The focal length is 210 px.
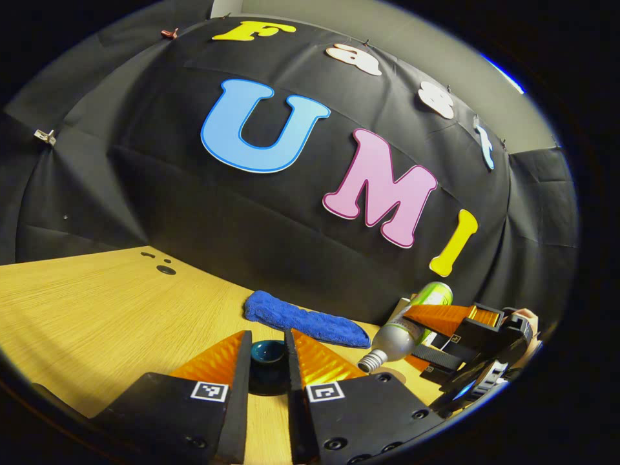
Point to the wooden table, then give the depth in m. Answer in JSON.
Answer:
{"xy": [101, 310], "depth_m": 0.153}

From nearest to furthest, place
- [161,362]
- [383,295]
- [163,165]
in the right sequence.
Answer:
[161,362] → [163,165] → [383,295]

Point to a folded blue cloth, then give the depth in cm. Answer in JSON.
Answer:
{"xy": [305, 318], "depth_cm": 47.1}

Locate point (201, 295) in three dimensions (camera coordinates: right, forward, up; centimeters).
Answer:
(-24.2, 40.2, -16.4)

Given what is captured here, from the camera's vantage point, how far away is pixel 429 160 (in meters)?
0.644

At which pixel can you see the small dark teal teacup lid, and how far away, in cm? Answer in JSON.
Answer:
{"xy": [268, 357], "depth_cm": 10.5}

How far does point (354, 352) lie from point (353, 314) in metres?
0.261

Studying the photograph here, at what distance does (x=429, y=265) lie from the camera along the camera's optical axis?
2.199 ft

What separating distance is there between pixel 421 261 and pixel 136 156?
3.312ft

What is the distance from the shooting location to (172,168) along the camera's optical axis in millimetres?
459

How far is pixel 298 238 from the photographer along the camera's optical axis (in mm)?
571

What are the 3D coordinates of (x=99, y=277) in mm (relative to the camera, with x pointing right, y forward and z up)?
(-375, 219, -92)

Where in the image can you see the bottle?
(405,332)

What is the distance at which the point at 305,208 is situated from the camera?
1.841 ft

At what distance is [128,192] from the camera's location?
1.402 feet

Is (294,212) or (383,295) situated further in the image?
(383,295)

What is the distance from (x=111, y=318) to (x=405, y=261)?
0.770m

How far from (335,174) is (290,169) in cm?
12.8

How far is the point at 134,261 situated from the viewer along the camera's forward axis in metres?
0.377

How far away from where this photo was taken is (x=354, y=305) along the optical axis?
0.645m

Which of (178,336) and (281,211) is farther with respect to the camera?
(281,211)
